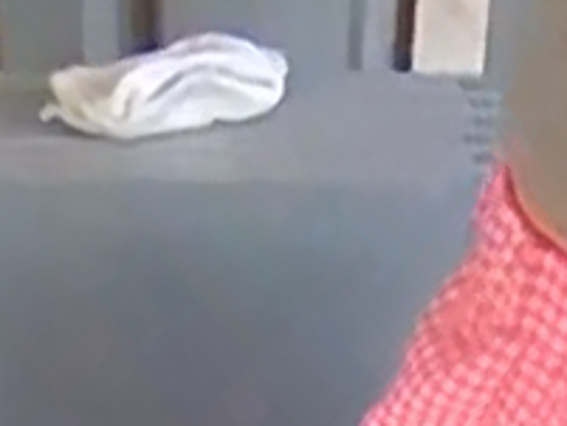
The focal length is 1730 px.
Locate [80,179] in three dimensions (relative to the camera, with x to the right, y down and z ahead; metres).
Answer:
(-0.103, -0.017, 0.876)

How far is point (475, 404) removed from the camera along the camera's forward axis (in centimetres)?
37.9

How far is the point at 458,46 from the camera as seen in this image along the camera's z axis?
961 millimetres

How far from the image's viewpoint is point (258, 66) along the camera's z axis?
0.89 metres

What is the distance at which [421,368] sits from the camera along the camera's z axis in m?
0.39

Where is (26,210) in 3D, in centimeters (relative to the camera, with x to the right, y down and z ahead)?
(-12.9, -0.1, 86.8)

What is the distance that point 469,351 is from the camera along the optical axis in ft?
1.23

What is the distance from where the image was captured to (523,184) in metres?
0.36

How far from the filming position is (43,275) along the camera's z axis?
34.40 inches

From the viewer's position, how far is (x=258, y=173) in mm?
926

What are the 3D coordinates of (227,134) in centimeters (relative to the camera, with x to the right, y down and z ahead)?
(-3.0, -4.1, 90.9)

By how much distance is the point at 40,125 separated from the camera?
0.89 metres
